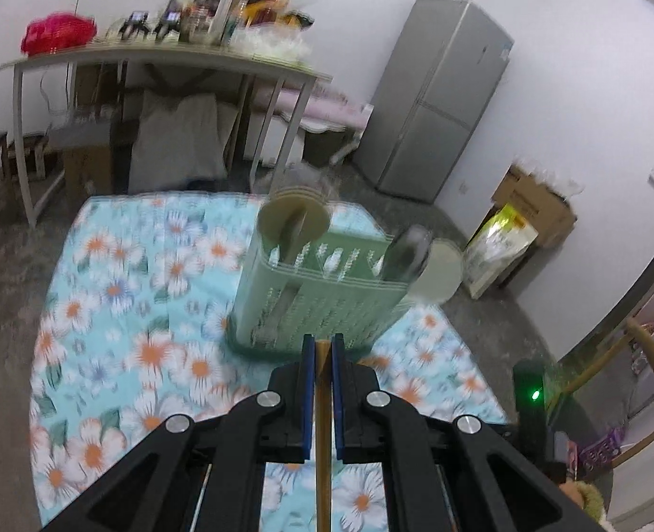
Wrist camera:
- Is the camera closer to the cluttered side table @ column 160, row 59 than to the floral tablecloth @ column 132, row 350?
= No.
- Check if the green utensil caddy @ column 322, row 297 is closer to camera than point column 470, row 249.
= Yes.
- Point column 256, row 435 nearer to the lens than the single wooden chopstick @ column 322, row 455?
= Yes.
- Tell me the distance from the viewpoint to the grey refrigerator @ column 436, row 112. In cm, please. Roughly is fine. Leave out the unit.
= 173
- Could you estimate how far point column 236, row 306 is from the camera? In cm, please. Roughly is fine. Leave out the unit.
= 29
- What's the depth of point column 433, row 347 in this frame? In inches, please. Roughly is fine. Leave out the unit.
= 16
